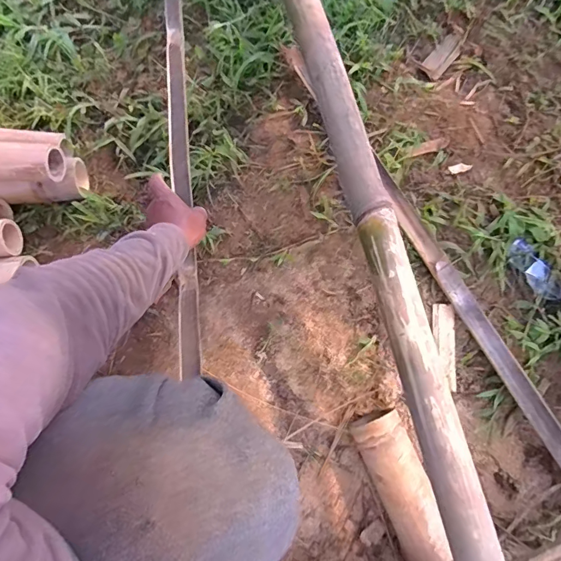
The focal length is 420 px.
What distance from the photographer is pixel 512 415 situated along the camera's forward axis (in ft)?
2.112

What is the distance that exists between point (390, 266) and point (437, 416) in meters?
0.181

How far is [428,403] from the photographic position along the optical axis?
1.523 feet

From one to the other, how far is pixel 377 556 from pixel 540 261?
52.1 cm

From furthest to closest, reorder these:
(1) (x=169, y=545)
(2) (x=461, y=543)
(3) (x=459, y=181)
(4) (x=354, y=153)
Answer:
1. (3) (x=459, y=181)
2. (4) (x=354, y=153)
3. (2) (x=461, y=543)
4. (1) (x=169, y=545)

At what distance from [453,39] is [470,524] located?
84.0cm

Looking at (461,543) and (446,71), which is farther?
(446,71)

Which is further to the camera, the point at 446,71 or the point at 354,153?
the point at 446,71

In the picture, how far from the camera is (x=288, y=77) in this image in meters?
0.798

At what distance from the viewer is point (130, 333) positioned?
661 mm

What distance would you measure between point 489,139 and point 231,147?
475 mm

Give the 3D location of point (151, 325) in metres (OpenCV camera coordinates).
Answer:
(-0.207, 0.072, 0.668)

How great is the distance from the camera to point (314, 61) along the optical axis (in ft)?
2.041

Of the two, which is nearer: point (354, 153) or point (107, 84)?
point (354, 153)

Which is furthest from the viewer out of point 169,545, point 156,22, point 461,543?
point 156,22

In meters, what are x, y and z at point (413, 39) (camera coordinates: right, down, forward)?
(0.259, -0.470, 0.812)

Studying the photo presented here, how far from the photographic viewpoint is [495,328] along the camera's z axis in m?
0.673

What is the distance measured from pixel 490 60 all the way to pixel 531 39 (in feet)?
0.334

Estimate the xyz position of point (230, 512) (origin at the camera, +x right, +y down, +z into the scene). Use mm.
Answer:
(-26, 121, 218)

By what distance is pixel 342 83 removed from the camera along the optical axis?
1.994 ft

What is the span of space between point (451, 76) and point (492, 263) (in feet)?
1.273

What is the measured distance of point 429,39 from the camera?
0.816 m

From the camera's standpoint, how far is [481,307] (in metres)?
0.685
